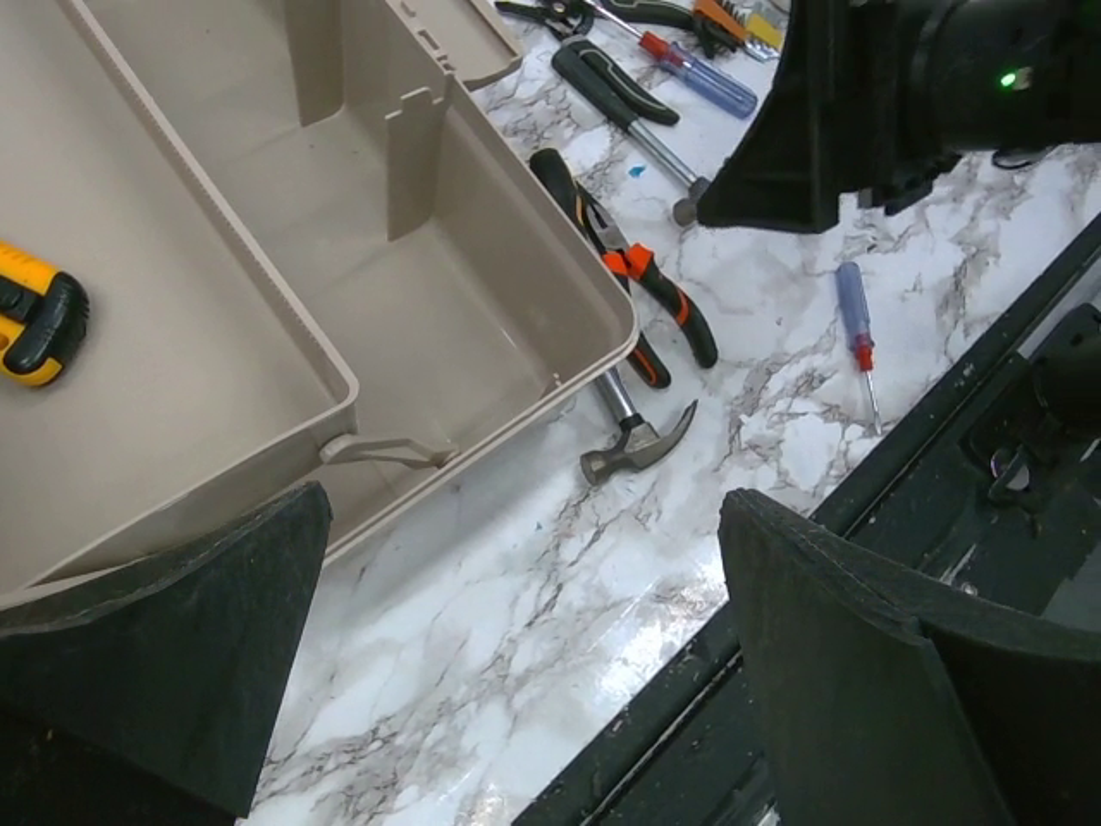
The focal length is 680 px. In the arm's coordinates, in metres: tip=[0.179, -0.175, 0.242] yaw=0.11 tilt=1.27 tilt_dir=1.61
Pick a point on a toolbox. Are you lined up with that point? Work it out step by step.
Toolbox: at (341, 293)
Going straight down, the gripper lands at: (449, 615)
Error right in the picture: about -0.074 m
Error up in the picture: about 0.180 m
Picture right, in the arm's axes = (cos(yaw), sin(yaw)) = (cos(0.11), sin(0.11)) = (0.994, 0.110)
Picture up, in the arm's axes = (-sin(yaw), cos(yaw)) = (-0.110, 0.994)
Move = error right * picture right + error up * picture up = -0.074 * (0.994, 0.110) + 0.180 * (-0.110, 0.994) = (-0.093, 0.171) m
New position = tip + move = (0.179, -0.175) + (-0.093, 0.171) = (0.086, -0.004) m
Distance to move = sqrt((-0.093)^2 + 0.171^2) = 0.195 m
Lined up (within 0.02 m)? 0.195 >= 0.02, so no
